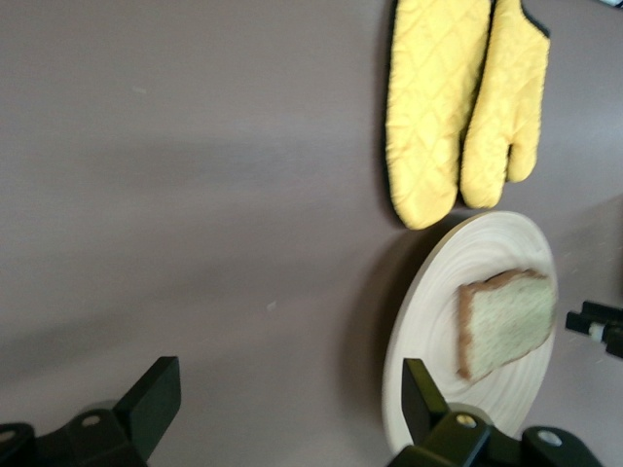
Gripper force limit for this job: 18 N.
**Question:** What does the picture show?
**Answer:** A slice of bread on a pale round plate next to yellow oven mitts on a grey surface, with black gripper fingers at the bottom edge.

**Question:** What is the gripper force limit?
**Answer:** 18 N

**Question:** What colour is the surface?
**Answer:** Grey

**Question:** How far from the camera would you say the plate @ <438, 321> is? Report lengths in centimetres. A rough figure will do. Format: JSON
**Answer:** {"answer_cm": 40}

